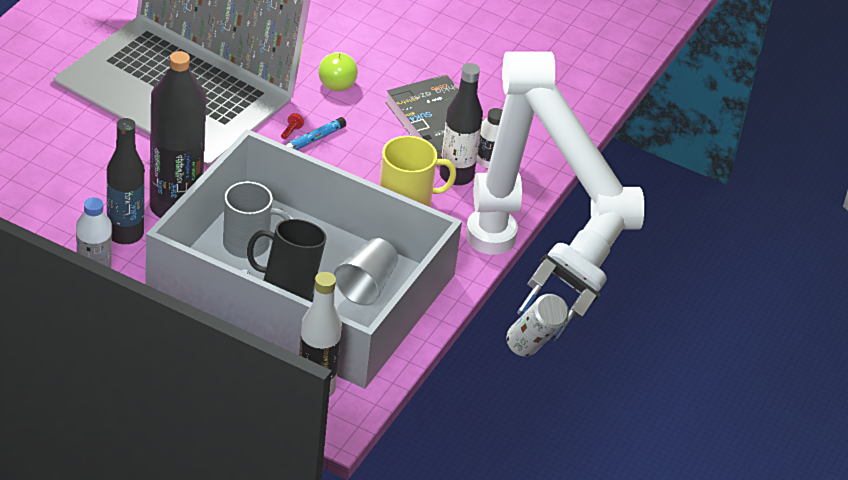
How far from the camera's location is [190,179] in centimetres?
379.8

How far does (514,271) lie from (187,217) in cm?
132.2

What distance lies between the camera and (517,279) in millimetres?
4922

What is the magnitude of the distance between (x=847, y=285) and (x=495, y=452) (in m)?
0.932

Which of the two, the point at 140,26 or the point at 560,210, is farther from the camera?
the point at 560,210

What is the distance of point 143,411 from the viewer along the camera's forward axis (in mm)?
3446

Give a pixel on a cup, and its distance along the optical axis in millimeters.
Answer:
(366, 272), 3693 millimeters

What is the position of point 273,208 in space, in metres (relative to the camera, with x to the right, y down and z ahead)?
(-0.241, -0.050, 3.768)

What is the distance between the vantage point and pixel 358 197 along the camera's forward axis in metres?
3.807

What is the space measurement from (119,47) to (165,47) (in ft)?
0.264

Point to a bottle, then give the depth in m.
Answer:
(176, 134), 3.723 m

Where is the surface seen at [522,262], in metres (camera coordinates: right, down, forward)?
(0.208, 0.047, 4.961)

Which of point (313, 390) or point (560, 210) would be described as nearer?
point (313, 390)

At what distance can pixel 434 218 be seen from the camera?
3.751 m

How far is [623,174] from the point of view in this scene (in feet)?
17.045

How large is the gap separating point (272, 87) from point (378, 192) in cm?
42.2

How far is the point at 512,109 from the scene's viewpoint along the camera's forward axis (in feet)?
11.758

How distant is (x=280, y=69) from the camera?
4.075m

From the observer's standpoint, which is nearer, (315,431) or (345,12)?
(315,431)
